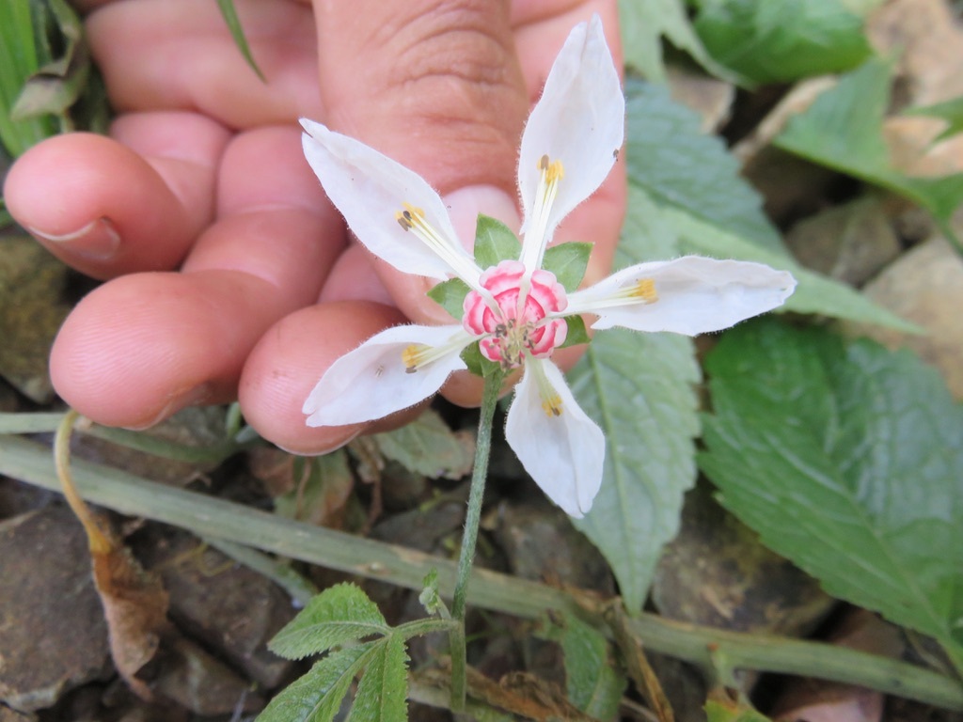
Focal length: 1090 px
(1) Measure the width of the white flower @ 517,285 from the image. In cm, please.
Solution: roughly 5.2 centimetres
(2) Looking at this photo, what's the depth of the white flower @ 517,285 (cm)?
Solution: roughly 11.3 centimetres
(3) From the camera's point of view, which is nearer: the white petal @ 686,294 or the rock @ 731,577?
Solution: the white petal
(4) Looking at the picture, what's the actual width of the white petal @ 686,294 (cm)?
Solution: roughly 0.8 centimetres
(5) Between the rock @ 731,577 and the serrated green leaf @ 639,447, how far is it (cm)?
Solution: roughly 2.4 centimetres
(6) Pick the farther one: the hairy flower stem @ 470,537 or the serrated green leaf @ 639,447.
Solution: the serrated green leaf
